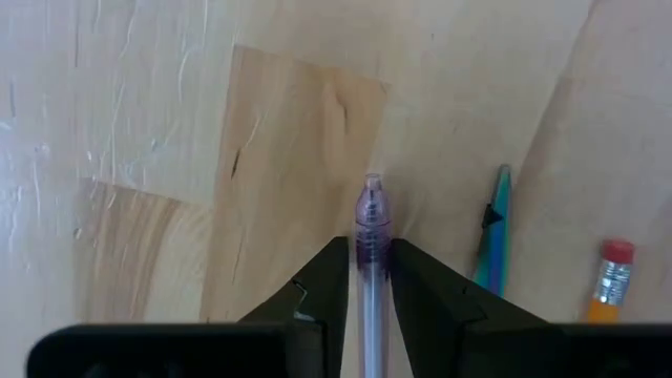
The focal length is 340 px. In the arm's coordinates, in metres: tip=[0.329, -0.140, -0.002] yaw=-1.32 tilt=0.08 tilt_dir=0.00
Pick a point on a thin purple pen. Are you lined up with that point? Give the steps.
Thin purple pen: at (372, 211)
Where the gripper would land: (370, 251)
Offset right in the image ≈ 0.000 m
Offset up in the image ≈ 0.015 m
Image right, in the arm's axes = (cos(yaw), sin(yaw)) = (cos(-1.32), sin(-1.32)) = (0.248, -0.969)
Image up, in the arm's axes = (-sin(yaw), cos(yaw)) = (0.969, 0.248)
Move = offset right × image right + offset up × image up = 0.000 × (0.248, -0.969) + 0.015 × (0.969, 0.248) = (0.015, 0.004) m
New position = tip + move = (0.329, -0.140) + (0.015, 0.004) = (0.344, -0.136) m
Length of the move = √(0.015² + 0.004²) = 0.016 m
Lined up (within 0.02 m)? 0.016 < 0.02, so yes
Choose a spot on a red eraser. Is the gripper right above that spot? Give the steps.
Red eraser: at (616, 247)
Where the gripper would land: (370, 251)
Offset right in the image ≈ 0.077 m
Offset up in the image ≈ 0.002 m
Image right, in the arm's axes = (cos(yaw), sin(yaw)) = (cos(-1.32), sin(-1.32)) = (0.248, -0.969)
Image up, in the arm's axes = (-sin(yaw), cos(yaw)) = (0.969, 0.248)
Move = offset right × image right + offset up × image up = 0.077 × (0.248, -0.969) + 0.002 × (0.969, 0.248) = (0.021, -0.074) m
New position = tip + move = (0.329, -0.140) + (0.021, -0.074) = (0.350, -0.214) m
Length of the move = √(0.021² + (-0.074)²) = 0.077 m
Lined up (within 0.02 m)? 0.077 ≥ 0.02, so no
